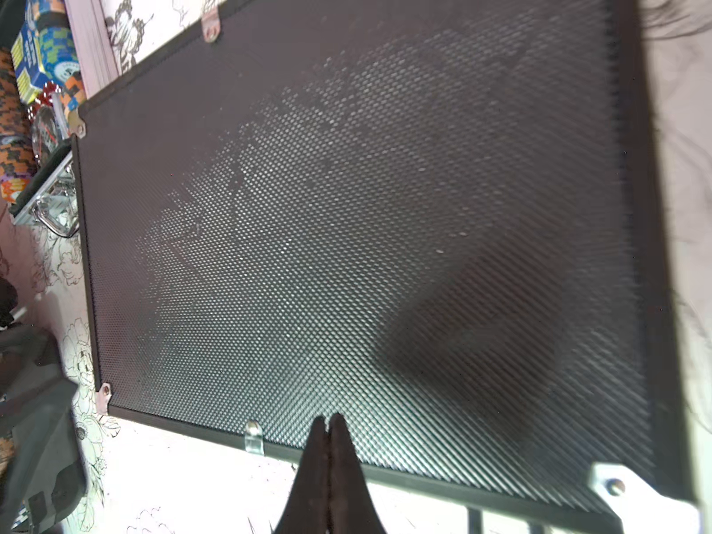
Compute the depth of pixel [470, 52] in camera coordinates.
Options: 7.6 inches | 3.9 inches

3.9 inches

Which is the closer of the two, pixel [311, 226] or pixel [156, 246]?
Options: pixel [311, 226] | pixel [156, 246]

pixel [311, 226]

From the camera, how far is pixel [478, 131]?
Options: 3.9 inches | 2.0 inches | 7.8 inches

3.9 inches

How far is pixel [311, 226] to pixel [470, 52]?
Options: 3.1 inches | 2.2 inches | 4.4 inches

3.1 inches

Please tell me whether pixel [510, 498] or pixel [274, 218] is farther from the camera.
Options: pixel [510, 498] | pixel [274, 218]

pixel [274, 218]

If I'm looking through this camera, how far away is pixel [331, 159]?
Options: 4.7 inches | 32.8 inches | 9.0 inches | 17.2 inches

4.7 inches

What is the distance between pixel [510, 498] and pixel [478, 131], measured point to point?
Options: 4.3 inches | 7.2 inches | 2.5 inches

4.3 inches

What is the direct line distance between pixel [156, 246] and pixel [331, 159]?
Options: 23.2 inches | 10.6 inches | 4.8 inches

4.8 inches

